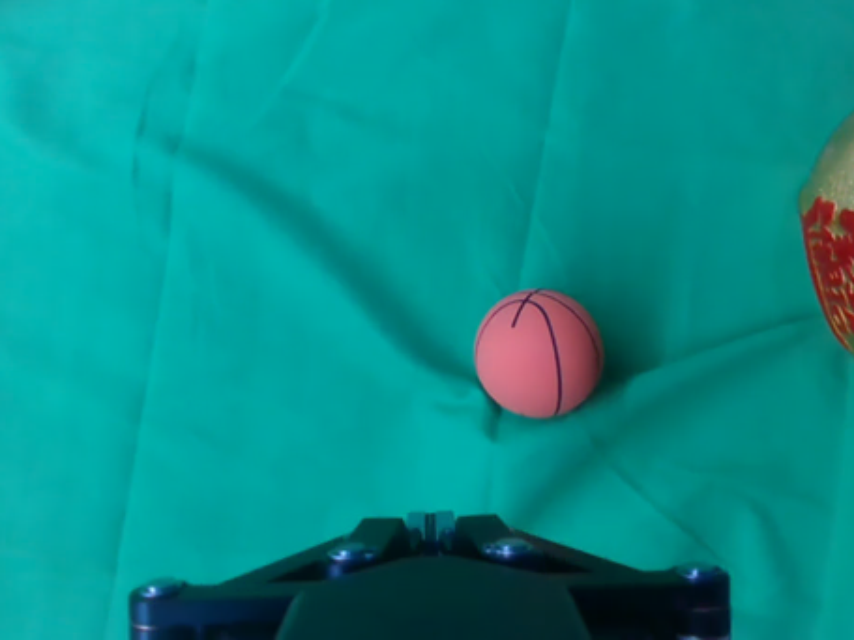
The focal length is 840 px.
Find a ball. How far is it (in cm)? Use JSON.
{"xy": [538, 347], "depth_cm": 37.5}
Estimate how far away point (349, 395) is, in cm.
42.5
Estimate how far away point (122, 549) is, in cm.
42.3
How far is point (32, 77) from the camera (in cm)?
42.5
